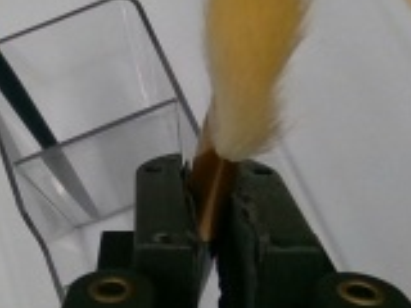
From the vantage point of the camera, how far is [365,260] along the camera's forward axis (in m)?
0.263

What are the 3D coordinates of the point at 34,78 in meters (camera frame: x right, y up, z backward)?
(-0.065, 0.029, -0.205)

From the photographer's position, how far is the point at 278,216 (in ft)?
0.289

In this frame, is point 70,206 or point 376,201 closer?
point 70,206

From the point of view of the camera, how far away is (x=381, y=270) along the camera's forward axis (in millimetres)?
262

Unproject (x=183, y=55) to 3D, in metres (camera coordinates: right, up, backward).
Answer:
(-0.012, 0.053, -0.299)

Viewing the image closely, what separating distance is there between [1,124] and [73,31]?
0.041 metres

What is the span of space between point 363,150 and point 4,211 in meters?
0.179

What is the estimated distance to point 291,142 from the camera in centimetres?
28.3

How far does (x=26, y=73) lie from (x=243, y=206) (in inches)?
5.31

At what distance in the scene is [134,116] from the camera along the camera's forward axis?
0.590 ft

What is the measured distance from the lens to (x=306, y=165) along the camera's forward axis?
0.279m

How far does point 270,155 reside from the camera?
0.280m

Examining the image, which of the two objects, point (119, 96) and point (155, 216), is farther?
point (119, 96)

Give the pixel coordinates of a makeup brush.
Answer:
(245, 45)

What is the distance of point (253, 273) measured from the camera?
0.081 meters

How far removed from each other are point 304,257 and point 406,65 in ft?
0.802

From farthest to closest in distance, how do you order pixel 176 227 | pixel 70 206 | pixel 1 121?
pixel 70 206 > pixel 1 121 > pixel 176 227
